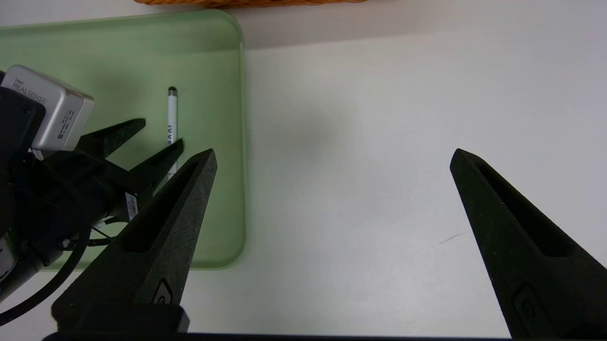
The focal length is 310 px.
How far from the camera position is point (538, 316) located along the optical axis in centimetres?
6.6

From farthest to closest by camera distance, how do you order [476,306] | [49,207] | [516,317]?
[476,306]
[49,207]
[516,317]

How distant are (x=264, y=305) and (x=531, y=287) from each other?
0.938 feet

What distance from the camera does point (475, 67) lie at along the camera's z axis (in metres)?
0.306

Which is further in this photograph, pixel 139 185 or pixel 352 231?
pixel 352 231

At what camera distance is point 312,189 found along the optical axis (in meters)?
0.315

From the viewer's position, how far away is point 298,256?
0.314 metres

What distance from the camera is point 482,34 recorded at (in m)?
0.307

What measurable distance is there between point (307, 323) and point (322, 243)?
0.269ft

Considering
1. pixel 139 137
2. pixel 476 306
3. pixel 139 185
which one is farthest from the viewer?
pixel 139 137

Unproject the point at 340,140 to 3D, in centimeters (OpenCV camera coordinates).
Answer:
(3.5, -3.3, 31.5)

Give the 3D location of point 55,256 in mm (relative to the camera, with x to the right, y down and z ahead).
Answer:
(-180, 61, 219)

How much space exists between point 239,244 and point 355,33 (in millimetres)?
250

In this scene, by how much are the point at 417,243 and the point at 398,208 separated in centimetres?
3.9

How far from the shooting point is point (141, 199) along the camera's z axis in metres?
0.250

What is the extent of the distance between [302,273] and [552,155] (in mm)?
271

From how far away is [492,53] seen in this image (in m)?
0.306

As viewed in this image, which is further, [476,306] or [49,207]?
[476,306]

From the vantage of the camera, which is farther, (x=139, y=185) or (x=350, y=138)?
(x=350, y=138)

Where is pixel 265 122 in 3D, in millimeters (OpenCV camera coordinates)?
(-43, -52, 322)

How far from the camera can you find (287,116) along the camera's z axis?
1.052ft

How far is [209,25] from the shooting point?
331 millimetres

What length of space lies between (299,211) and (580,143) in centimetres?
28.1
